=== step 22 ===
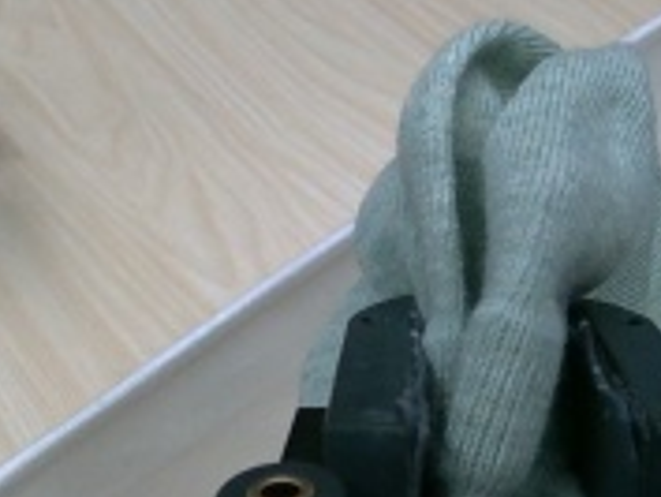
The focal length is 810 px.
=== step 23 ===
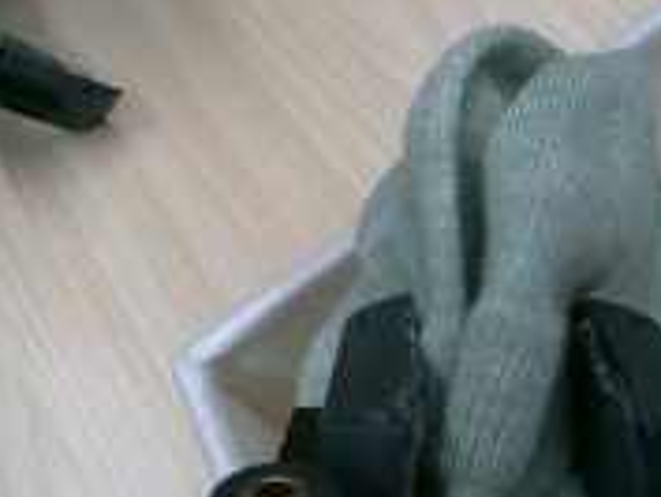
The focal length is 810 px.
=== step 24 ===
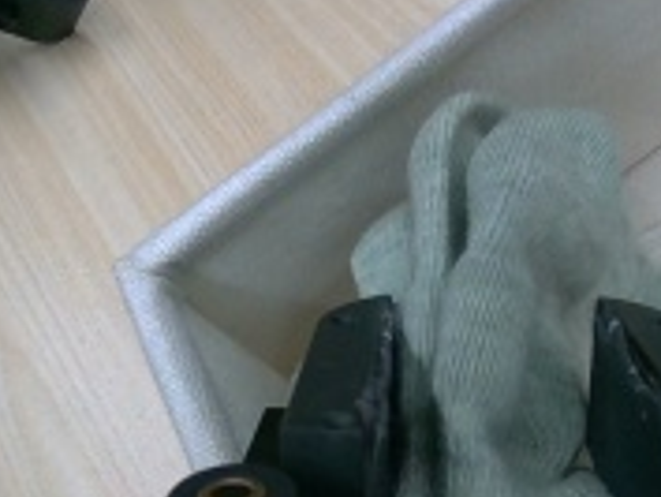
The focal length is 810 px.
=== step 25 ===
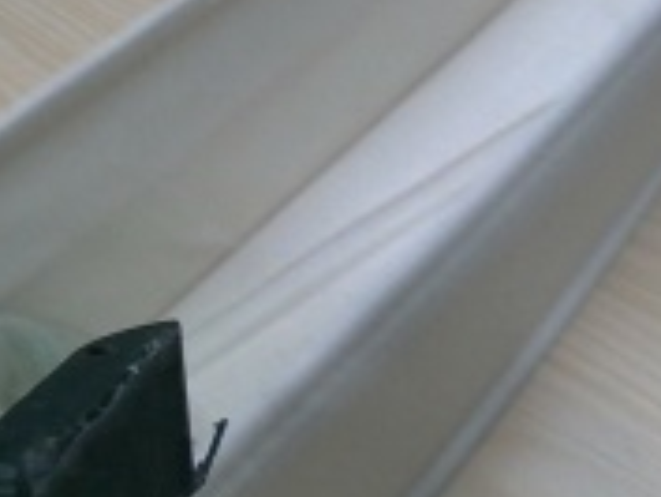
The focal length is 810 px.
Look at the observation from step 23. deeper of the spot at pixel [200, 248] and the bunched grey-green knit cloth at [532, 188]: spot at pixel [200, 248]
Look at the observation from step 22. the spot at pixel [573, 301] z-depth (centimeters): 10.2
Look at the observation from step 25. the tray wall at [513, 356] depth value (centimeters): 24.8
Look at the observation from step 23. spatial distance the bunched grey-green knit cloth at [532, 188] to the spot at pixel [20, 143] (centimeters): 25.7
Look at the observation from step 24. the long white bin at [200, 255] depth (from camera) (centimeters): 11.7
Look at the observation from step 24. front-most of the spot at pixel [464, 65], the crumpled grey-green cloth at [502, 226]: crumpled grey-green cloth at [502, 226]
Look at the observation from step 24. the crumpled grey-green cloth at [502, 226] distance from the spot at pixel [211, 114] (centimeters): 17.3
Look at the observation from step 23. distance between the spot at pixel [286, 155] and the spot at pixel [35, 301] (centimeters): 9.5
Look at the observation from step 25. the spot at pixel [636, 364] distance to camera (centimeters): 25.4
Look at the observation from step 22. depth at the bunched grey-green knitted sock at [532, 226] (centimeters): 9.0
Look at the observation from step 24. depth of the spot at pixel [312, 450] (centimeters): 7.3
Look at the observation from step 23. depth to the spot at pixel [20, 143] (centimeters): 30.9
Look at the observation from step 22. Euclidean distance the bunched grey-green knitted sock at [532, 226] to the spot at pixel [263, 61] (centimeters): 36.8
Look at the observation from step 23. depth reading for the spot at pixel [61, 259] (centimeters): 28.2
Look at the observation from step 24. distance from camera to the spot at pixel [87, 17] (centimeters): 28.0
